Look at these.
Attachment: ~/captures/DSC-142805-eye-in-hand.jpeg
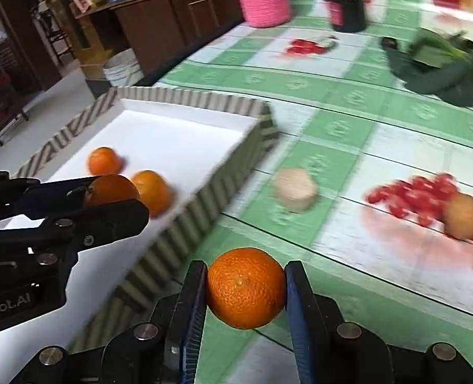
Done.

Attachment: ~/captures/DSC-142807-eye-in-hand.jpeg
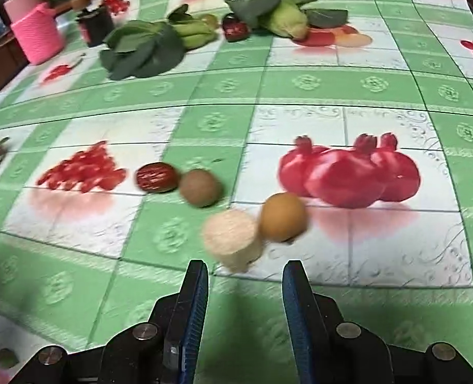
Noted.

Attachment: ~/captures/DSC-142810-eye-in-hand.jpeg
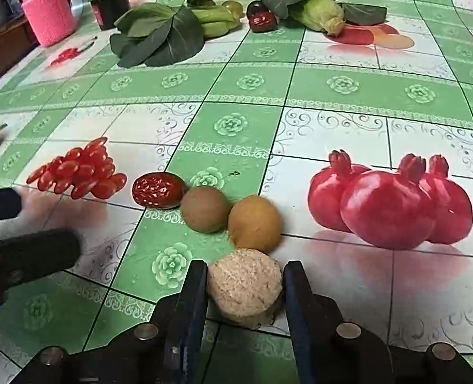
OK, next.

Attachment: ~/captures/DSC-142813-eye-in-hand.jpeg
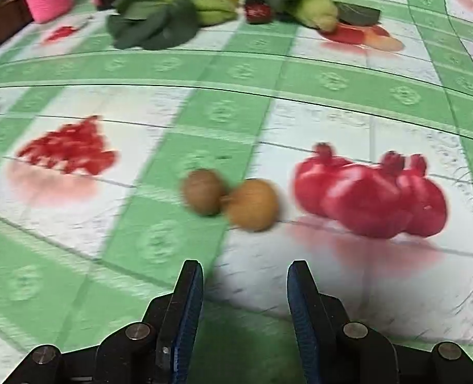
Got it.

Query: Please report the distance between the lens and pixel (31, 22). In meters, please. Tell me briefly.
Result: The camera depth at pixel (31, 22) is 0.448 meters.
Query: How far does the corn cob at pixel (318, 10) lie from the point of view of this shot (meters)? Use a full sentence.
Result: The camera depth at the corn cob at pixel (318, 10) is 0.258 meters.
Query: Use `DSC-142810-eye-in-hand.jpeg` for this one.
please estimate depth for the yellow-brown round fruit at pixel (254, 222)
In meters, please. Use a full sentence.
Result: The range from the camera to the yellow-brown round fruit at pixel (254, 222) is 0.132 meters.
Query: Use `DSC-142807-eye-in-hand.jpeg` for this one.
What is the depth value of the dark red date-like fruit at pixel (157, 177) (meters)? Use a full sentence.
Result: The dark red date-like fruit at pixel (157, 177) lies at roughly 0.192 meters from the camera.
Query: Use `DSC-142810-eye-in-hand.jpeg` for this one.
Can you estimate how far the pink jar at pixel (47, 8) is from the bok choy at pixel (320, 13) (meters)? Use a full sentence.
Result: From the bok choy at pixel (320, 13) to the pink jar at pixel (47, 8) it is 0.446 meters.
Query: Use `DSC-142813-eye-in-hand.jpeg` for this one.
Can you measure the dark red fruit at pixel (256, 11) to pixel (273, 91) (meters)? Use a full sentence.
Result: The segment joining the dark red fruit at pixel (256, 11) and pixel (273, 91) has a length of 0.134 meters.
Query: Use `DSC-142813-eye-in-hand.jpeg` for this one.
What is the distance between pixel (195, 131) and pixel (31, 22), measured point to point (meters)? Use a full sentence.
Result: A string stretched from pixel (195, 131) to pixel (31, 22) would measure 0.526 meters.
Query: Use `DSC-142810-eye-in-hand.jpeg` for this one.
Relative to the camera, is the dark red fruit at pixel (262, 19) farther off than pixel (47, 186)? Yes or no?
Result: Yes
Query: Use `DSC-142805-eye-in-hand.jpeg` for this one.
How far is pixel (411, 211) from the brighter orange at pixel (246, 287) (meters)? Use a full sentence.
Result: The distance from pixel (411, 211) to the brighter orange at pixel (246, 287) is 0.144 meters.
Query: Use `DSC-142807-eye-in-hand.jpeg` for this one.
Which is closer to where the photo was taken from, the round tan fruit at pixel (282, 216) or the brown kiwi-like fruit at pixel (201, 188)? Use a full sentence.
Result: From the camera's viewpoint, the closer of the round tan fruit at pixel (282, 216) and the brown kiwi-like fruit at pixel (201, 188) is the round tan fruit.
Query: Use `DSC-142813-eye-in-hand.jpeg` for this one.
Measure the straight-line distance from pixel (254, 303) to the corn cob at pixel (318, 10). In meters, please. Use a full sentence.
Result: A straight line from pixel (254, 303) to the corn cob at pixel (318, 10) would be 0.263 meters long.
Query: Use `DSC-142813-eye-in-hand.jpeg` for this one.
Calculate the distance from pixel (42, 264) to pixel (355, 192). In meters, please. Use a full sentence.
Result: In the real scene, pixel (42, 264) and pixel (355, 192) are separated by 0.173 meters, point to point.
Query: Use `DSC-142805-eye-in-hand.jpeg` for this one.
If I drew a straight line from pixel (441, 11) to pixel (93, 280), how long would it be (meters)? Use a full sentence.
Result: The real-world distance between pixel (441, 11) and pixel (93, 280) is approximately 0.570 meters.
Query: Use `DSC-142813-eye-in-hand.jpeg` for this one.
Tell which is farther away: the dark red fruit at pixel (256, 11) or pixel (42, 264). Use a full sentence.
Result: Comparing the dark red fruit at pixel (256, 11) with pixel (42, 264), the object at greater depth is the dark red fruit at pixel (256, 11).
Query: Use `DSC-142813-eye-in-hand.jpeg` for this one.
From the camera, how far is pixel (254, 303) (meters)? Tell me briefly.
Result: The z-distance from the camera to pixel (254, 303) is 0.129 meters.
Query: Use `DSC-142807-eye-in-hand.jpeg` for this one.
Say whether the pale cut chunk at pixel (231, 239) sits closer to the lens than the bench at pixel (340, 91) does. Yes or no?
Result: Yes
